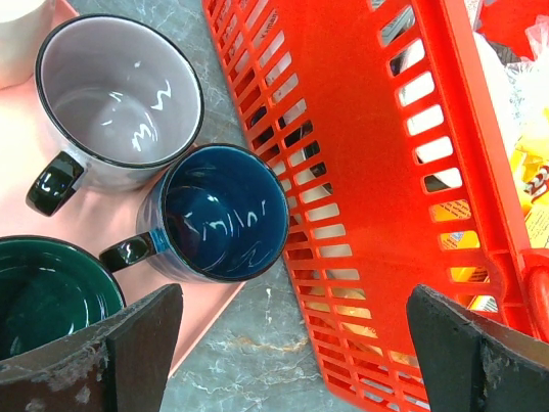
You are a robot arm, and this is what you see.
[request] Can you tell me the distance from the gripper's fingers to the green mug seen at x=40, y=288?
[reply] About 19.2 centimeters.
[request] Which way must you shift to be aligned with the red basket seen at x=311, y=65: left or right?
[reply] Right.
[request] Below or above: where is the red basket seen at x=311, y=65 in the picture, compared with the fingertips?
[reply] Above.
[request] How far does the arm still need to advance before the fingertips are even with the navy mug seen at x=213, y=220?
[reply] About 14.5 centimeters.
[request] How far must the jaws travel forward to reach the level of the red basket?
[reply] About 16.6 centimeters.
